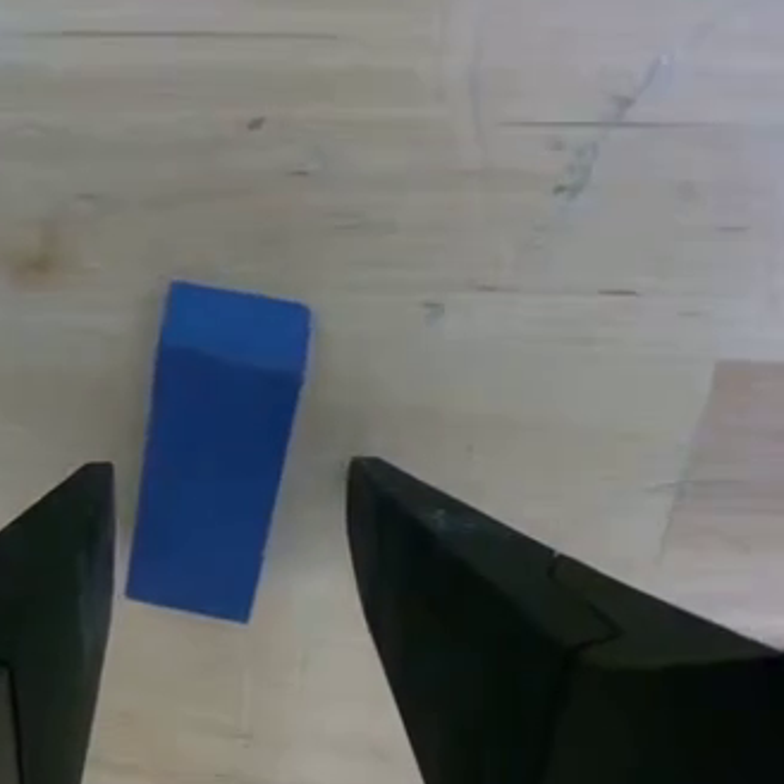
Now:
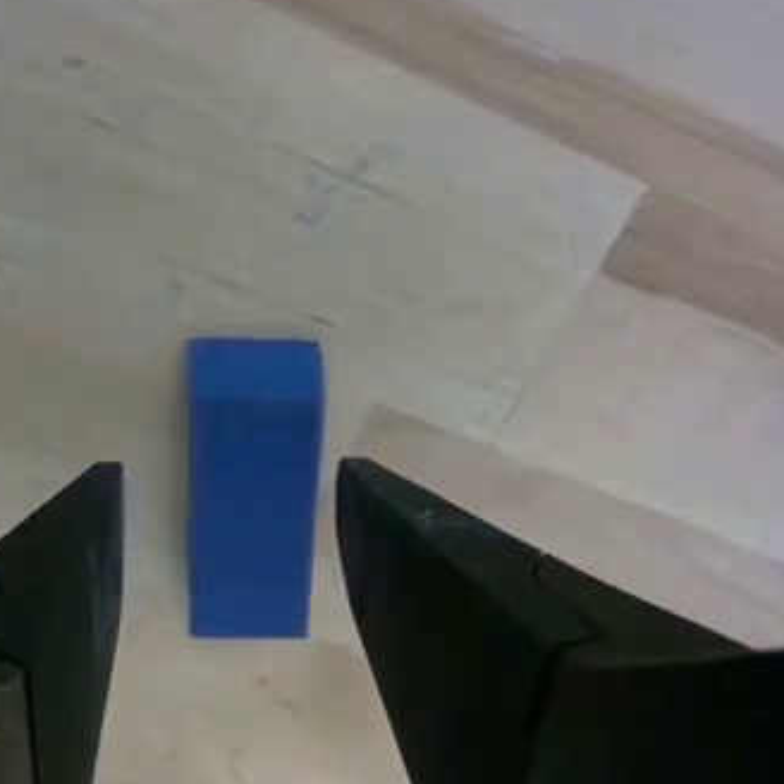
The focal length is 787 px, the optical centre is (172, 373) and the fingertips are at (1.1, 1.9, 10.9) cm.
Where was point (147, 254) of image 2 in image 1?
[388, 287]
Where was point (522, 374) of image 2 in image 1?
out of view
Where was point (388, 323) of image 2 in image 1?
[714, 270]
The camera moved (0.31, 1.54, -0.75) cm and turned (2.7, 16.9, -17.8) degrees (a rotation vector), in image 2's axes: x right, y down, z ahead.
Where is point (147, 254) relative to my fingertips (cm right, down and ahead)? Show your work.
Same point in image 1: (388, 287)
Lens distortion: small
Corrected for the turn = (388, 287) rotated by (-2.7, -16.9, 17.8) degrees = (163, 359)
Shift in y = 359 − 254 = 105 px
Pixels from centre = 359 − 373 = -14 px
Depth = (focal length × move down − pixels from centre × move ahead) / shift = (787 × 1.54 − (-14) × (-0.75)) / 105 = (1211.98 − 10.5) / 105 = 1201.48 / 105 = 11.4 cm
Right of the camera = (x − centre x) × depth / focal length = (147 − 172) × 11.4 / 787 = -0.4 cm
Down from the camera = (y − centre y) × depth / focal length = (254 − 373) × 11.4 / 787 = -1.7 cm
Offset = (right, down, depth) − fingertips = (-0.4, -1.7, 11.4) − (1.1, 1.9, 10.9) = (-1.5, -3.6, 0.5) cm
Between the fingers? no
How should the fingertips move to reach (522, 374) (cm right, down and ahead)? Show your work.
Same point in image 1: out of view, so can't triangulate
Estimated depth ≈ 12.0 cm
Right of the camera = (x − centre x) × depth / focal length = (522 − 172) × 12.0 / 787 = 5.3 cm
Down from the camera = (y − centre y) × depth / focal length = (374 − 373) × 12.0 / 787 = 0.0 cm
Offset = (right, down, depth) − fingertips = (5.3, 0.0, 12.0) − (1.1, 1.9, 10.9) = (4.2, -1.9, 1.1) cm
Between the fingers? no
